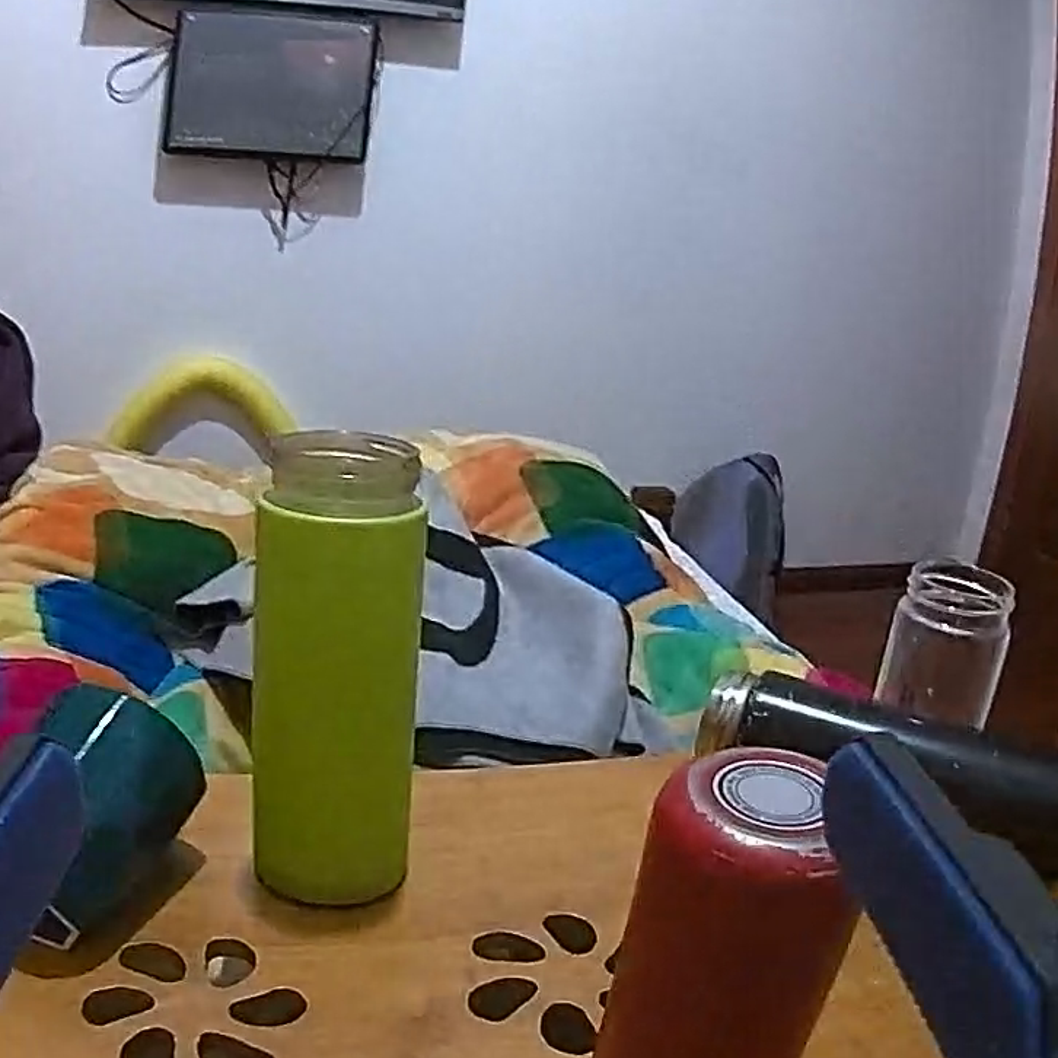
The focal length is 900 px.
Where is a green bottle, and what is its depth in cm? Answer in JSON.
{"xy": [337, 547], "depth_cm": 29.3}
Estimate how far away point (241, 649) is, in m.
0.626
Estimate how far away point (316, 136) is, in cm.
162.0
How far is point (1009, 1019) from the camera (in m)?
0.060
